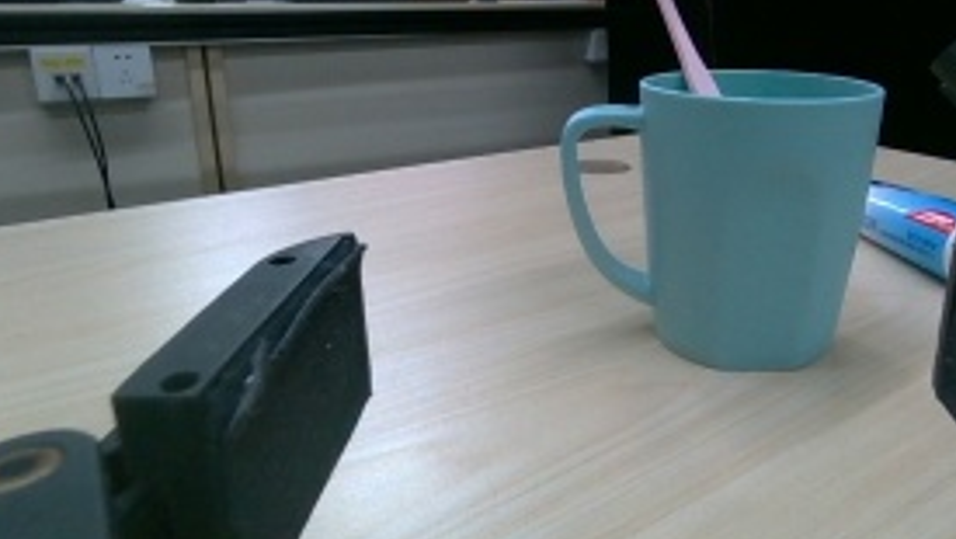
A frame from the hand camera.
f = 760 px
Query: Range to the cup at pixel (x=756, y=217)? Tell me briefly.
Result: Relative to the camera, the cup at pixel (x=756, y=217) sits at a depth of 10 in.
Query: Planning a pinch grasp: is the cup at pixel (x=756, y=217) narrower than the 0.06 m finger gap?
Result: no
